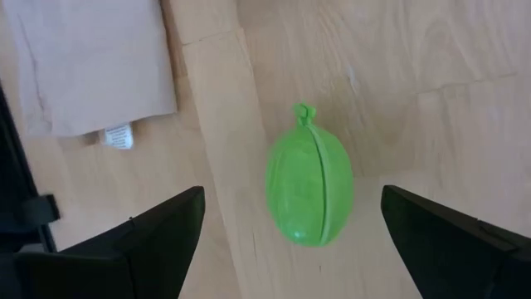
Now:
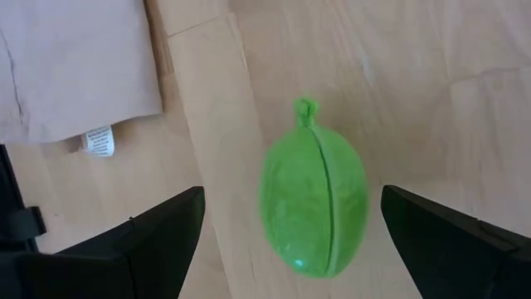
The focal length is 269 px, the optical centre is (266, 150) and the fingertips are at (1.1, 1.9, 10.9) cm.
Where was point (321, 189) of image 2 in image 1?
[317, 178]
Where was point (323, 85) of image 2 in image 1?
[317, 92]
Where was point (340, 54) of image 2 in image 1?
[331, 66]
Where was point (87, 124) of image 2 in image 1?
[106, 122]
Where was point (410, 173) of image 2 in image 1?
[386, 164]
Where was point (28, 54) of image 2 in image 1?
[51, 56]
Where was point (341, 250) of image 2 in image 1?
[332, 224]
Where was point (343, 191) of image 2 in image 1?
[334, 178]
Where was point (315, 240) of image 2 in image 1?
[311, 218]
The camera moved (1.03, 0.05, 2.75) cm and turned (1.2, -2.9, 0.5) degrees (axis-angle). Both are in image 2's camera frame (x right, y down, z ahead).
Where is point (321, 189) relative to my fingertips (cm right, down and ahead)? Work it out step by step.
Same point in image 1: (317, 178)
Lens distortion: small, but the parallax is too slight for a reliable depth
Depth by eye ≈ 9.7 cm
Right of the camera = (x - centre x) * depth / focal length = (321 - 266) * 9.7 / 269 = 2.0 cm
Down from the camera = (y - centre y) * depth / focal length = (189 - 150) * 9.7 / 269 = 1.4 cm
Offset = (right, down, depth) - fingertips = (2.0, 1.4, 9.7) - (1.1, 1.9, 10.9) = (0.9, -0.5, -1.2) cm
Would the fingertips close on that exact spot? yes
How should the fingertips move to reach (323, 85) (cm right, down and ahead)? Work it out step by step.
Same point in image 1: (317, 92)
Lens distortion: small
Without the rotation = (317, 92) rotated by (-1.2, 2.9, -0.5) degrees = (331, 97)
Disparity in y = 97 - 85 = 12 px
Pixels from centre = 97 - 150 = -53 px
Depth = (focal length * move down - pixels from centre * move ahead) / disparity = (269 * 0.05 - (-53) * 2.75) / 12 = (13.45 - (-145.75)) / 12 = 159.2 / 12 = 13.3 cm
Right of the camera = (x - centre x) * depth / focal length = (323 - 266) * 13.3 / 269 = 2.8 cm
Down from the camera = (y - centre y) * depth / focal length = (85 - 150) * 13.3 / 269 = -3.2 cm
Offset = (right, down, depth) - fingertips = (2.8, -3.2, 13.3) - (1.1, 1.9, 10.9) = (1.7, -5.1, 2.4) cm
Would the fingertips close on that exact spot? no
